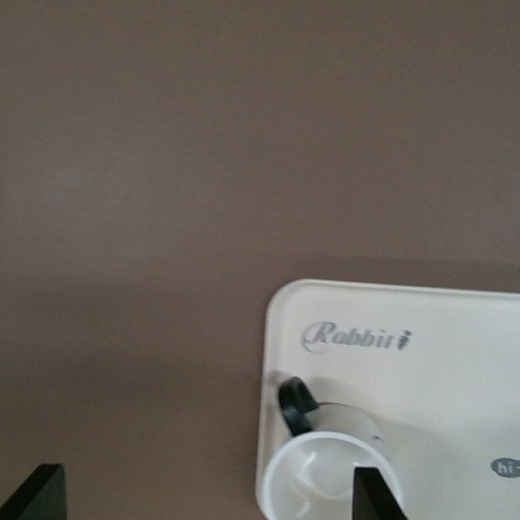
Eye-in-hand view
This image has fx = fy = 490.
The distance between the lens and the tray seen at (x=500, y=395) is 0.379m.
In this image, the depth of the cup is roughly 0.421m.
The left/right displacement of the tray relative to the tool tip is 0.214m to the right.
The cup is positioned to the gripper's right.
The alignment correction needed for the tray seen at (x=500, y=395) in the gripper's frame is 0.214m to the right and 0.026m down.
